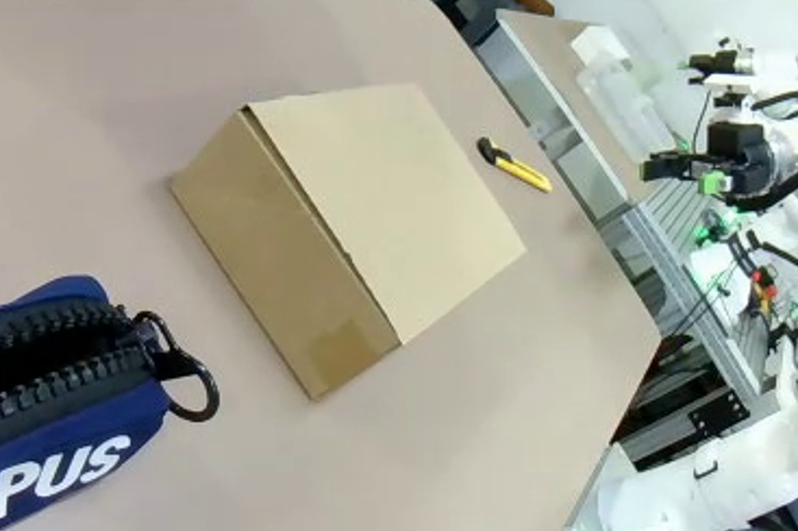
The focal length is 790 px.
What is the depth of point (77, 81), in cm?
51.6
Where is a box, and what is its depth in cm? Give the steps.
Location: (342, 212)
Endpoints: (274, 100), (428, 327)
Size in pixels = √((428 − 274)² + (327 − 100)²) = 274 px
True size ≈ 18.3 cm
Depth = focal length × true size ÷ size in pixels = 790 × 18.3 ÷ 274 = 52.8 cm
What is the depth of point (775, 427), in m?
0.86
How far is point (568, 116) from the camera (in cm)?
179.1
